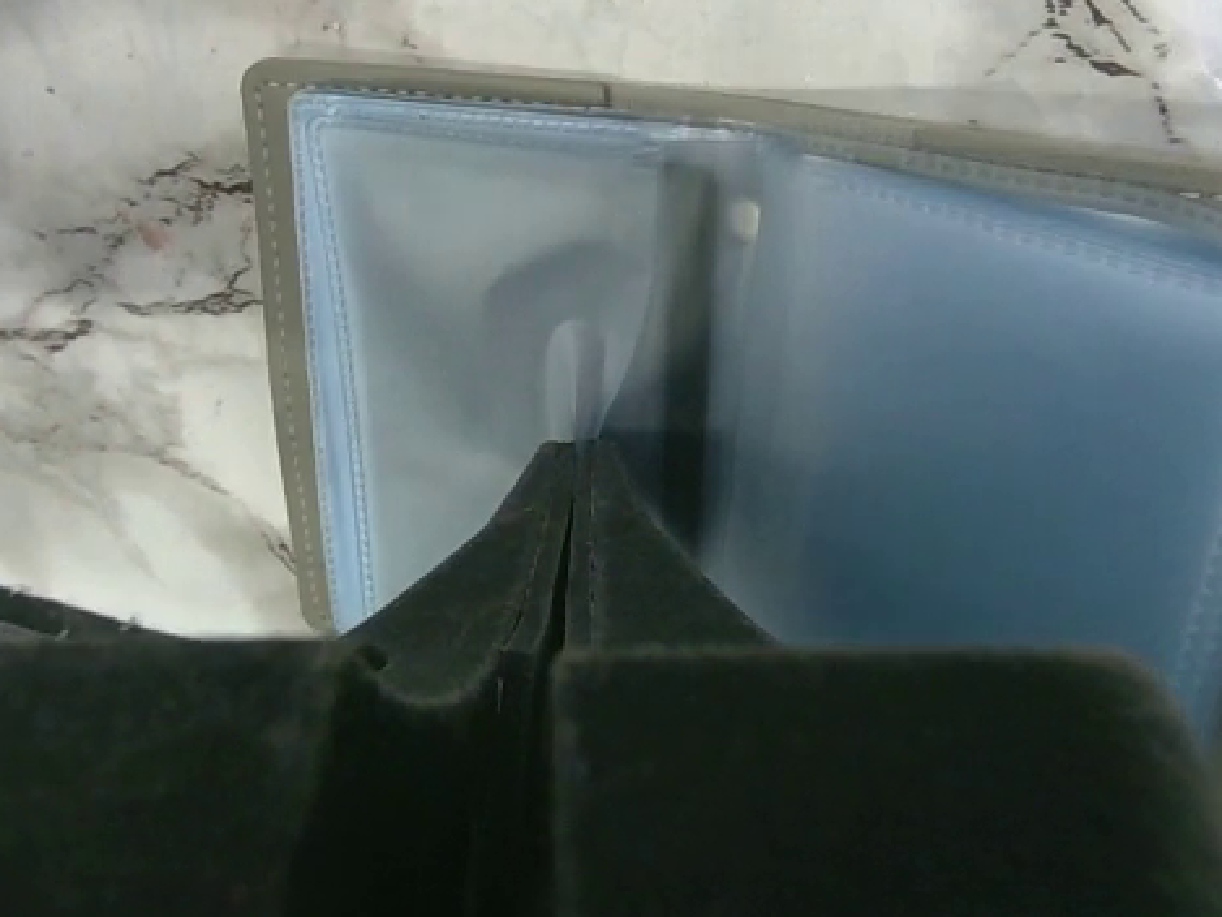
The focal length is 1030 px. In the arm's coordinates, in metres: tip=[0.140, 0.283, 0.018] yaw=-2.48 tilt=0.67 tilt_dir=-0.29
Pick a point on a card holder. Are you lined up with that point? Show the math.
Card holder: at (934, 407)
Going straight down, the gripper lands at: (611, 443)
Gap right in the picture: about 0.049 m
Gap up in the picture: about 0.023 m
Picture right, in the arm's axes = (cos(yaw), sin(yaw)) = (cos(-2.48), sin(-2.48)) = (-0.789, -0.614)
Picture up, in the arm's axes = (-sin(yaw), cos(yaw)) = (0.614, -0.789)
Move = gap right * picture right + gap up * picture up = 0.049 * (-0.789, -0.614) + 0.023 * (0.614, -0.789) = (-0.025, -0.048) m
Target = tip + move = (0.140, 0.283) + (-0.025, -0.048) = (0.115, 0.235) m
Length of the move = sqrt((-0.025)^2 + (-0.048)^2) = 0.054 m
Lined up (within 0.02 m)? 0.054 >= 0.02, so no
